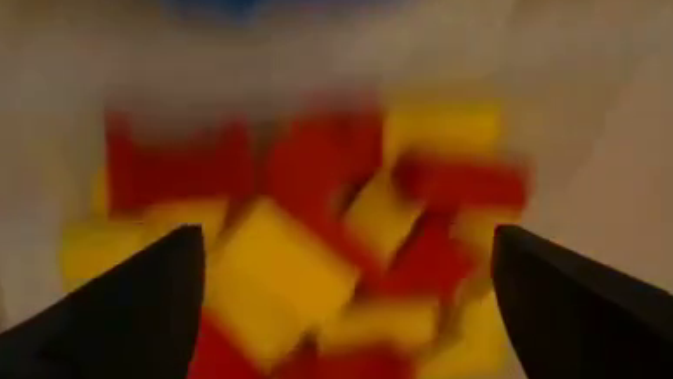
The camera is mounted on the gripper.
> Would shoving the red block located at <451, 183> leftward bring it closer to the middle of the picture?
yes
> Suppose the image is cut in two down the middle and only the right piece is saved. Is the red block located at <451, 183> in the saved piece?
yes
